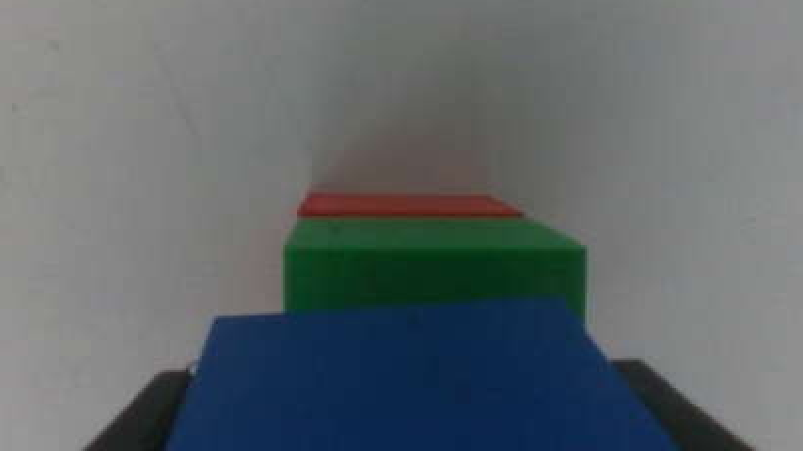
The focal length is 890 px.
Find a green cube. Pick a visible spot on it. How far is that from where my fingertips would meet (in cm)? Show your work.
Where the fingertips would meet: pixel (405, 439), depth ≈ 11.9 cm
Green cube: pixel (434, 270), depth ≈ 14.9 cm
Ahead = object depth - fingertip depth = 14.9 - 11.9 = 3.0 cm
Right of the fingertips ≈ 0.6 cm
Down from the fingertips ≈ -2.0 cm
Straight-line distance = √(ahead² + right² + down²) = √(3.0² + 0.6² + (-2.0)²) = 3.7 cm
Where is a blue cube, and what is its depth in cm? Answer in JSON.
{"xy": [418, 432], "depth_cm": 11.9}
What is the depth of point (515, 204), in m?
0.25
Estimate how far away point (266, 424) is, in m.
0.12
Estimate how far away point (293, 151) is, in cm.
24.3
